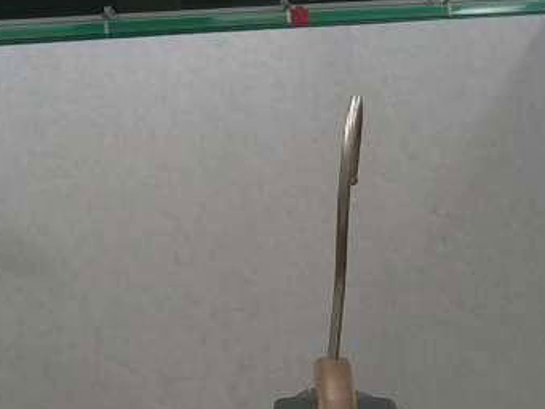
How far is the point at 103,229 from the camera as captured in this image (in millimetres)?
1659

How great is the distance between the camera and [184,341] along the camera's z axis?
1584 millimetres

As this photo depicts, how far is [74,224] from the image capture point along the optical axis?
165.8 centimetres

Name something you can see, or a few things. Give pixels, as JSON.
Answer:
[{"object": "metal hook", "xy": [342, 221]}, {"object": "wooden hanger", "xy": [336, 408]}]

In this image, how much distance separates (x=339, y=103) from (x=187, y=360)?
79.0 centimetres

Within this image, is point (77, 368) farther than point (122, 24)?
No

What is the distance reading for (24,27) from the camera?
3642 mm

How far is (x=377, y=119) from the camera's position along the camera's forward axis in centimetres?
180.8

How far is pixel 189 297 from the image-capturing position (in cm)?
161.8

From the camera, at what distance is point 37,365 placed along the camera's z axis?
5.064ft

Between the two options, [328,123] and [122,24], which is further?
[122,24]

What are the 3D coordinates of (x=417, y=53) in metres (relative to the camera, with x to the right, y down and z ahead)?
(0.431, -0.444, 1.880)

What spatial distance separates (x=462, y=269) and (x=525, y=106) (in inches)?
21.47

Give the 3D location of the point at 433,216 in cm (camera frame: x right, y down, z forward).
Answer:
(45.0, 3.4, 173.2)

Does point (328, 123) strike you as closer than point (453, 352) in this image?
No

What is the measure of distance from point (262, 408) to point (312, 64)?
0.973 metres

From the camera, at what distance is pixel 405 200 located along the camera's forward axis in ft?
5.706

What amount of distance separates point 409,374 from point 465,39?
1.016 m
